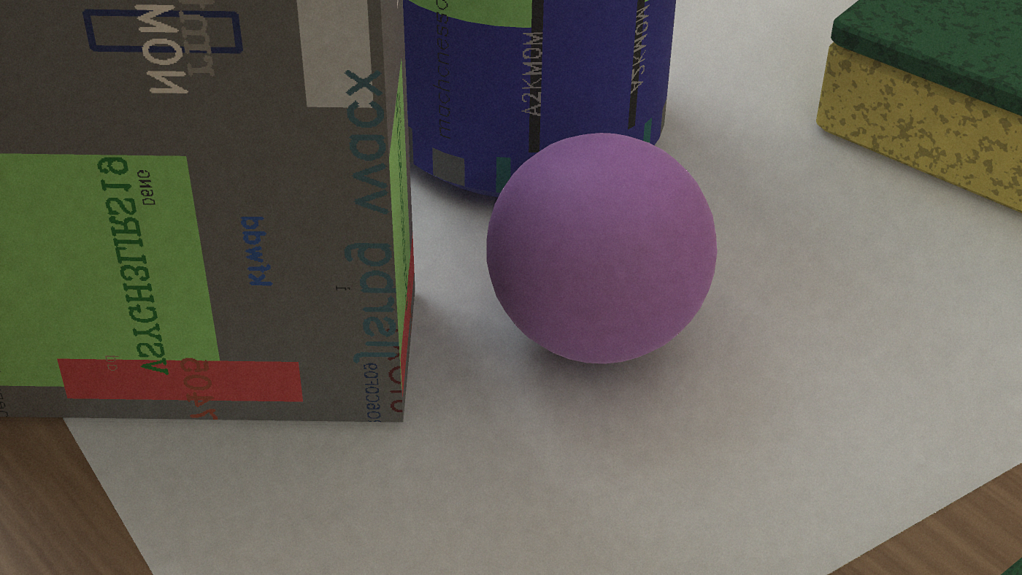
- What distance separates the surface at (380, 13) from the surface at (631, 241)? Reply in plain English.
- distance from the surface at (380, 13) to the surface at (631, 241) is roughly 2.7 inches
- Checking: how far is the surface at (329, 14) from my camera right now? Reply in plain English.
- Looking through the camera, the surface at (329, 14) is about 8.9 inches away.
- What's the depth to the ball at (601, 248)? Reply in plain English.
- As far as I can tell, the ball at (601, 248) is 10.5 inches from the camera.
- Can you tell how much farther the camera is from the surface at (631, 241) than from the surface at (380, 13)? Reply in plain English.
- The range offset of the surface at (631, 241) beyond the surface at (380, 13) is 1.7 inches.
